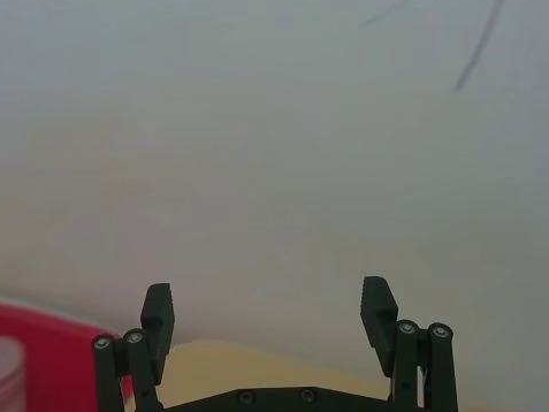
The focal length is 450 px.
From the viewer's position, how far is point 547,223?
367 millimetres

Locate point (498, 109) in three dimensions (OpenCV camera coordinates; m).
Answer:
(0.166, -0.071, 0.341)

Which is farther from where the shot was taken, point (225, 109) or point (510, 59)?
point (225, 109)

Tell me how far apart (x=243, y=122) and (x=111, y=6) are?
143 mm

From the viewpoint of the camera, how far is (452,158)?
365 millimetres

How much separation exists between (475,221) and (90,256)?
0.369m

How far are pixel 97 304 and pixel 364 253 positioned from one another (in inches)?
11.35

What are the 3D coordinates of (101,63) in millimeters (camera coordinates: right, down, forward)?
(-149, -123, 380)

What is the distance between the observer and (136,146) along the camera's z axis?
407 mm

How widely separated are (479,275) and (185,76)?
303mm

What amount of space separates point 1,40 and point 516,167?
17.59 inches

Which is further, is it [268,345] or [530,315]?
[268,345]

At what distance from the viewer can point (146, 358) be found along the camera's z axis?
139 mm

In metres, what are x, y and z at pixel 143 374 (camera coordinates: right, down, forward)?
(-0.039, 0.051, 0.135)

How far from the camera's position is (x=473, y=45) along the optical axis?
323 mm

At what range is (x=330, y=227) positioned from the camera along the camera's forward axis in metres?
0.408

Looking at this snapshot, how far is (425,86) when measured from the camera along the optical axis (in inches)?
13.60

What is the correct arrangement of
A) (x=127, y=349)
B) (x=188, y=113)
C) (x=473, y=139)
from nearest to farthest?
(x=127, y=349) → (x=473, y=139) → (x=188, y=113)

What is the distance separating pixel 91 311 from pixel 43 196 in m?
0.137

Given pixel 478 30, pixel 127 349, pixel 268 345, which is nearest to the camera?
pixel 127 349

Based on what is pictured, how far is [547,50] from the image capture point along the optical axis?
0.317m

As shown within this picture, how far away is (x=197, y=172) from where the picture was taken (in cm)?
40.7

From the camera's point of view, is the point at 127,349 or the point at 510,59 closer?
the point at 127,349
